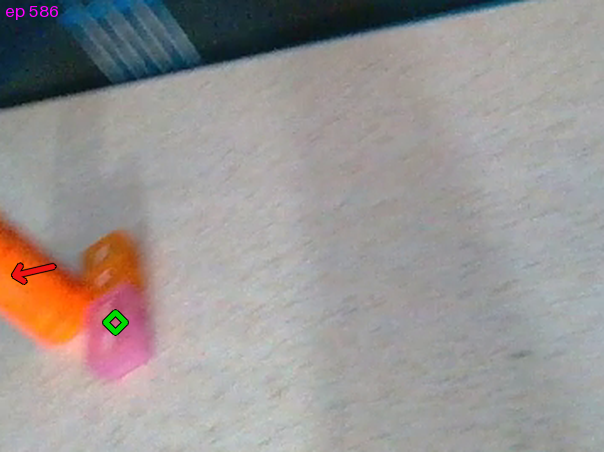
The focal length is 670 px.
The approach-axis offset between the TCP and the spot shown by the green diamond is two hundred seventy-six millimetres.
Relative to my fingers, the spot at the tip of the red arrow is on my left.
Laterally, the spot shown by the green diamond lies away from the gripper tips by one hundred twenty-five millimetres left.
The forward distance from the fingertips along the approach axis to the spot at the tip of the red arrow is two hundred ninety millimetres.
